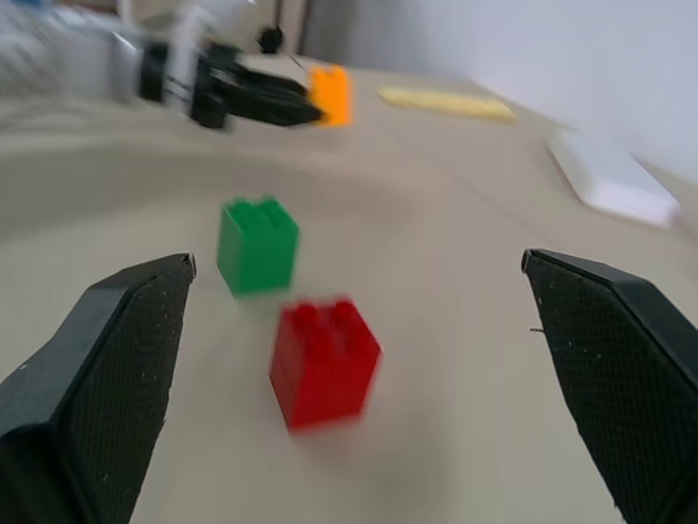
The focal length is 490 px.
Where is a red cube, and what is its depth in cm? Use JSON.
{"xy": [323, 361], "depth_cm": 17.1}
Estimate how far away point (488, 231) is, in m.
0.371
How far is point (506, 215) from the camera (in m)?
0.406
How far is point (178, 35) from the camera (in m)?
0.336
